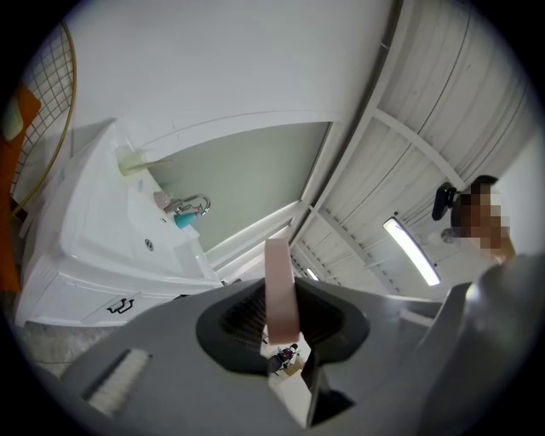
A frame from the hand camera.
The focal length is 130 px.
Q1. Can you tell me which is farther away, pixel (169, 143) or pixel (213, 192)?
A1. pixel (213, 192)

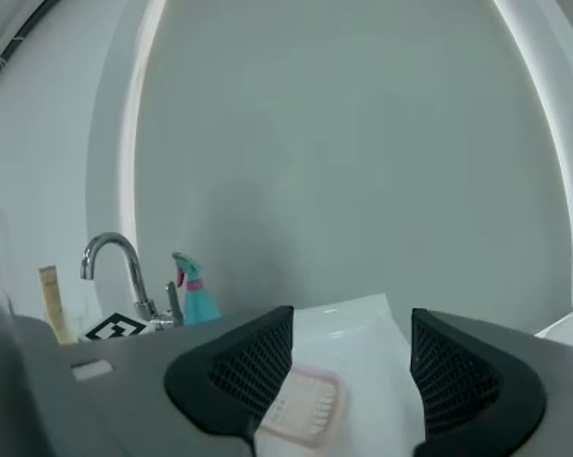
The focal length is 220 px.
Q2. Can you tell me which is farther away, pixel (181, 270) or pixel (206, 37)?
A2. pixel (206, 37)

